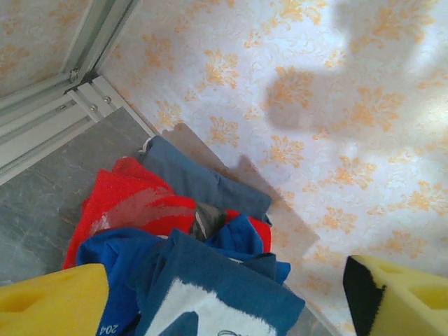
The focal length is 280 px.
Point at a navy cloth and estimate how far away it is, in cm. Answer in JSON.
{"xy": [193, 292], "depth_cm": 22.7}
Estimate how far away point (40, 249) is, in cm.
29.3
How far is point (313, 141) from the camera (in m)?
0.361
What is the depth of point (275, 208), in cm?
46.5
